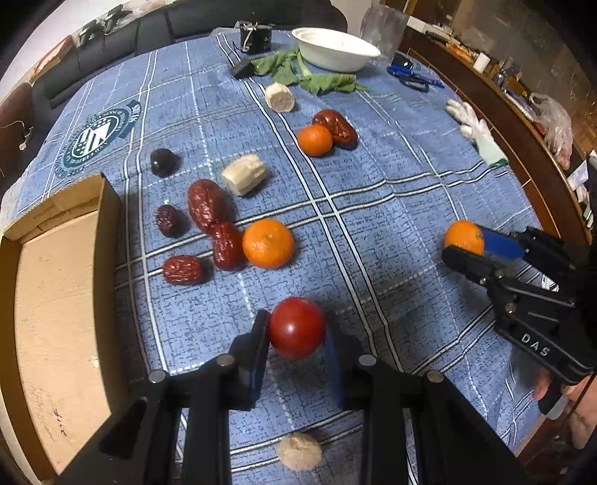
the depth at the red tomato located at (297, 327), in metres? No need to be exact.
Approximately 0.10 m

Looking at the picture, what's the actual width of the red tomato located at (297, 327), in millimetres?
Approximately 26 mm

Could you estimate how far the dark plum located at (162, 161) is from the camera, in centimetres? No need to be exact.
Approximately 16 cm

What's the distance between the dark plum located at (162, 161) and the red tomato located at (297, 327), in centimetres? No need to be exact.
Approximately 17 cm

